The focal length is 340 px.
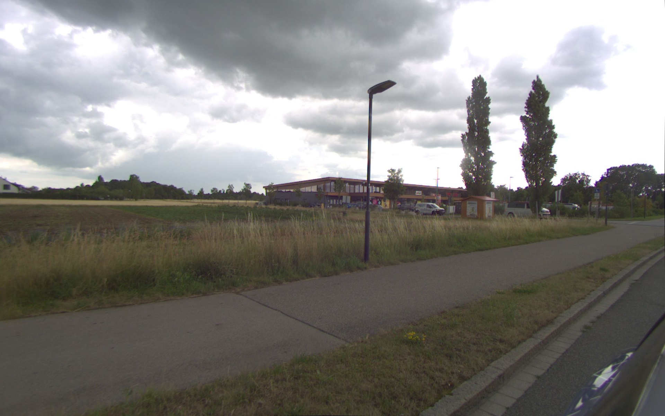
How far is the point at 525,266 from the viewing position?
319 inches

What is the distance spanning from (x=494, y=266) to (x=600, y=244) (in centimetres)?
806

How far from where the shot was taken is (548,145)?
1464 inches

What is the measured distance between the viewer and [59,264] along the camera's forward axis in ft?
17.1

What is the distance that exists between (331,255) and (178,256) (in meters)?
3.30

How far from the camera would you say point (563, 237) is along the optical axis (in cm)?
1571

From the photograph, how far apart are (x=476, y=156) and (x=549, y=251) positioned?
35.3 m

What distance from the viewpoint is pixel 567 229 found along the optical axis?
59.9 feet

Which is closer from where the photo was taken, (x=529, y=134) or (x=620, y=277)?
(x=620, y=277)

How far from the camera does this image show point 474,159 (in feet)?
147

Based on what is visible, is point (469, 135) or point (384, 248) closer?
point (384, 248)

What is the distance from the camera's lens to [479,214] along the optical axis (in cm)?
3575

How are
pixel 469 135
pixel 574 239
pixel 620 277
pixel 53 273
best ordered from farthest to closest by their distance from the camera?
1. pixel 469 135
2. pixel 574 239
3. pixel 620 277
4. pixel 53 273

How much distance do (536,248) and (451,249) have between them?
3433 mm

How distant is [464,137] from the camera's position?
1744 inches

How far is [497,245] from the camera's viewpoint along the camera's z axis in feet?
40.0

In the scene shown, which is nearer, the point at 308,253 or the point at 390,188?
the point at 308,253

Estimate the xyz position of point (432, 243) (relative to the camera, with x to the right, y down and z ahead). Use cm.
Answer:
(328, 119, 1081)

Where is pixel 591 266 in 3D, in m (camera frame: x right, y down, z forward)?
(5.95, 1.35, 7.76)

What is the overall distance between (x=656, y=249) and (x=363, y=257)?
32.5 feet

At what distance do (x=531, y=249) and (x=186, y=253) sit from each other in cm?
1060

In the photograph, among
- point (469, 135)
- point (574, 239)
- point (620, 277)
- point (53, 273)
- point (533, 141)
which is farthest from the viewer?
point (469, 135)

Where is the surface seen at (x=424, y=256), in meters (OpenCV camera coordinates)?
(2.64, 1.38, 9.41)
